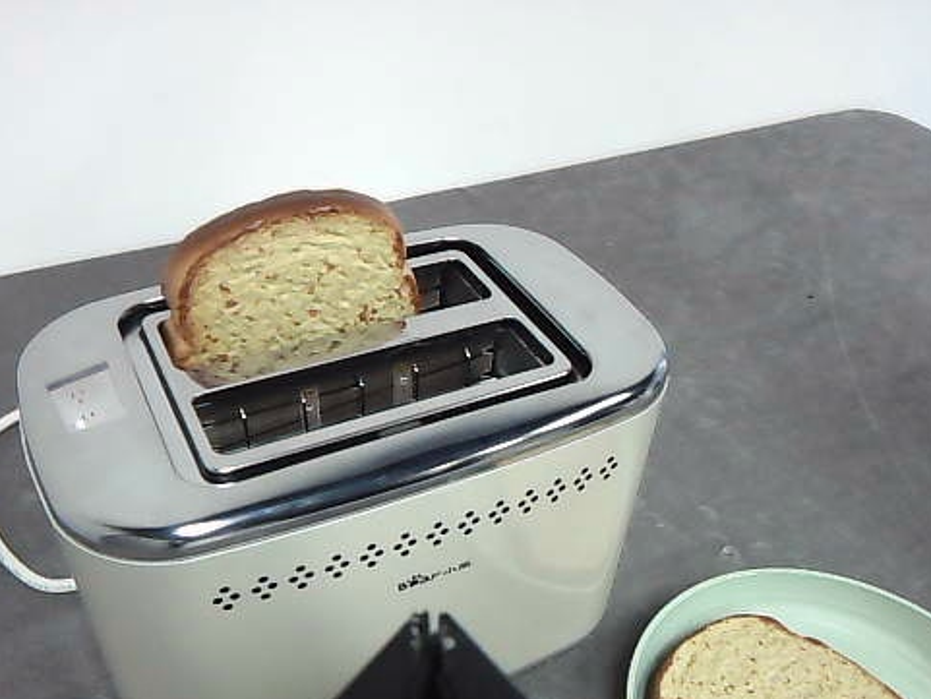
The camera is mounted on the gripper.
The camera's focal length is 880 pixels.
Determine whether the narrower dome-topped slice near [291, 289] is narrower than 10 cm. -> Yep
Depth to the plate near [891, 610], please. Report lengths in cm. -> 46.3 cm
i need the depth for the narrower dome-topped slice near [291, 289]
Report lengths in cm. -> 35.5 cm
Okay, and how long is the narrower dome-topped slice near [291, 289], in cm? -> 9.9 cm
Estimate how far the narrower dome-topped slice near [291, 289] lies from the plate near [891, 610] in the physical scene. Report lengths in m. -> 0.349 m
